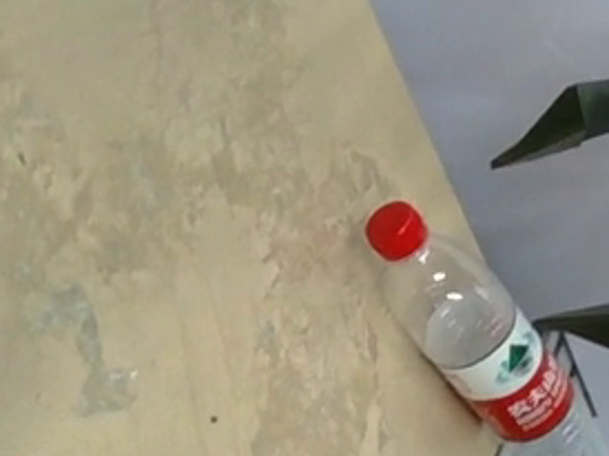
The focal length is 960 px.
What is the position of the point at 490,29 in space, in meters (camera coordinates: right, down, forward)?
(0.127, -0.133, 0.659)

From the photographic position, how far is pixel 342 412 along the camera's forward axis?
0.517m

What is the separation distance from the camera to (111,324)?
402 mm

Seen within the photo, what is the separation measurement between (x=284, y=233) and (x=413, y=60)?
235 mm

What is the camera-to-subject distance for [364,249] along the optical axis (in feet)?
1.873

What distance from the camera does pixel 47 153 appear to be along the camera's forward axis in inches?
15.59

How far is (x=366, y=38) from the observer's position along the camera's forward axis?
631mm

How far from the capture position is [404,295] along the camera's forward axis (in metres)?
0.564

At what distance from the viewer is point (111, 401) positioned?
0.391m

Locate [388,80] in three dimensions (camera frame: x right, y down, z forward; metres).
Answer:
(0.056, -0.096, 0.640)

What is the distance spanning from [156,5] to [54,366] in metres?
0.189

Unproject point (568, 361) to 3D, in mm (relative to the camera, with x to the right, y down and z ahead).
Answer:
(219, 112, 779)

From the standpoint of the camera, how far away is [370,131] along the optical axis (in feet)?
1.995

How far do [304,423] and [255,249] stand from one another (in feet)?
0.308

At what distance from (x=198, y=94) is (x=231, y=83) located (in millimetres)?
28

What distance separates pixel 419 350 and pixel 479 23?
0.751 feet

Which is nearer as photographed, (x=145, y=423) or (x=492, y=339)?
(x=145, y=423)

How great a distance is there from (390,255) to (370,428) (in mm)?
99

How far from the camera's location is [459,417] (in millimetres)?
620
